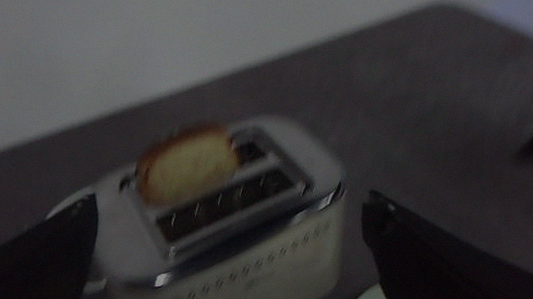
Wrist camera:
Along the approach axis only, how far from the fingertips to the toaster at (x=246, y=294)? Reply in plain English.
Still 26.9 centimetres.
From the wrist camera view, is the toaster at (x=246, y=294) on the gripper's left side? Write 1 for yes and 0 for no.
0
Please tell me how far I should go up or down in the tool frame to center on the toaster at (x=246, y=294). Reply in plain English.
Nudge it 26.2 centimetres down.
